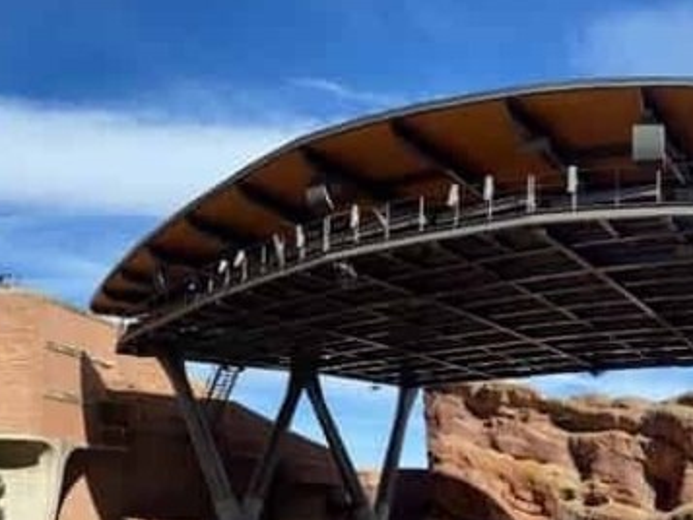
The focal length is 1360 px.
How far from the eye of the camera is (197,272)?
1417 inches

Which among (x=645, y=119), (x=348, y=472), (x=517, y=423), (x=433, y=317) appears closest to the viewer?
(x=645, y=119)

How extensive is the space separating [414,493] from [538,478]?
658 cm

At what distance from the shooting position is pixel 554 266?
29602 mm

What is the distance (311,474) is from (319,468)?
2.29ft

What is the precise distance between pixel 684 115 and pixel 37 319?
22.6 m

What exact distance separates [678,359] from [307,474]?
1572 cm

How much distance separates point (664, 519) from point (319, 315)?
16829 mm

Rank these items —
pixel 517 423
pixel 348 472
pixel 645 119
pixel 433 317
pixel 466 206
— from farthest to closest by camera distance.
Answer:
pixel 517 423 → pixel 348 472 → pixel 433 317 → pixel 466 206 → pixel 645 119

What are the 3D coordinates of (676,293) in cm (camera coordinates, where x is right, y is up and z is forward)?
(733, -78, 3267)

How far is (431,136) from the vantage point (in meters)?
27.5

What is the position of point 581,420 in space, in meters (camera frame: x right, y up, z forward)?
(8.39, -5.85, 51.91)

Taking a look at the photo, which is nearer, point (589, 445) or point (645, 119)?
point (645, 119)

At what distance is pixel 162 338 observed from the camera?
39.0m

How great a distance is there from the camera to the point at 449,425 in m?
55.6

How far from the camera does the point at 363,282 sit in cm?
3062

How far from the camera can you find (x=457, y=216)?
26.2 meters

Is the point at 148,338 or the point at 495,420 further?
the point at 495,420

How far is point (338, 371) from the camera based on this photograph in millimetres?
47664

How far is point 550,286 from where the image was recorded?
105ft

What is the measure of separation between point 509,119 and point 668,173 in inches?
114

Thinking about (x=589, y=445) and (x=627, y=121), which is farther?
(x=589, y=445)

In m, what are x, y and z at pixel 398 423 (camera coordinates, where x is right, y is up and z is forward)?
(1.72, -5.59, 47.43)
